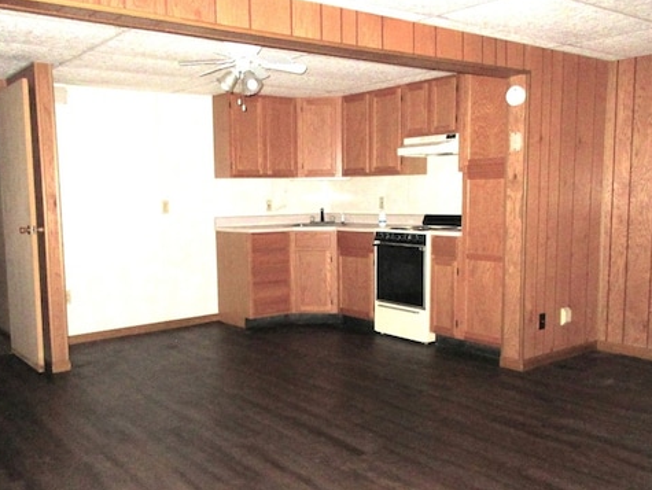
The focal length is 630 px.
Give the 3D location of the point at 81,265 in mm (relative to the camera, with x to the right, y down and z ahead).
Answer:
(-2291, 194, 5806)

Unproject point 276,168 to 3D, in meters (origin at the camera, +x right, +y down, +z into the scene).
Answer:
(-0.53, -0.81, 6.70)

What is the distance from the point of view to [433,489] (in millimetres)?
2867

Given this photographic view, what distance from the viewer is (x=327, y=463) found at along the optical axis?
10.3 ft

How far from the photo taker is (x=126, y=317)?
20.1 feet

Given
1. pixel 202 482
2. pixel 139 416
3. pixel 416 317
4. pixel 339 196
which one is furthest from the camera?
pixel 339 196

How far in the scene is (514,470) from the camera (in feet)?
10.0

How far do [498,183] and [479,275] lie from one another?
762mm

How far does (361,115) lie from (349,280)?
5.55 feet

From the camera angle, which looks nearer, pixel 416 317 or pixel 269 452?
pixel 269 452

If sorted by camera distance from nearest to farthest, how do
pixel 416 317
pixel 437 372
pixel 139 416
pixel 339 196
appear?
pixel 139 416, pixel 437 372, pixel 416 317, pixel 339 196

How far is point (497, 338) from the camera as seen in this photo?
5.01m

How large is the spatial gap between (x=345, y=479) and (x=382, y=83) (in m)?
3.95

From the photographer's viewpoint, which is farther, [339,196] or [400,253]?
[339,196]

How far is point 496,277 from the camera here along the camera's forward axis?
16.5 ft

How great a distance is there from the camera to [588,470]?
10.0ft

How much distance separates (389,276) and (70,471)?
3.52m

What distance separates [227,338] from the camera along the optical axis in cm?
594

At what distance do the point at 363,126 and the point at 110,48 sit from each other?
9.47ft

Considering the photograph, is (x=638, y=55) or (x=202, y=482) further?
(x=638, y=55)

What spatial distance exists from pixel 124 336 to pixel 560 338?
400 cm

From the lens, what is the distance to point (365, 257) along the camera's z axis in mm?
6240

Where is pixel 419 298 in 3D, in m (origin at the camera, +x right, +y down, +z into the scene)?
(0.84, 0.48, 5.64)
